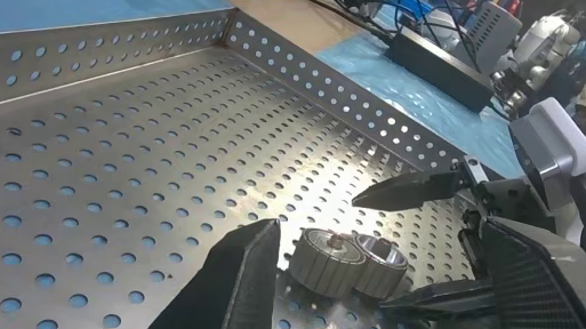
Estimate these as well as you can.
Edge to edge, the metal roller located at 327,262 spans 3.6 centimeters.
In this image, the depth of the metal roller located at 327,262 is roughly 22.3 centimeters.
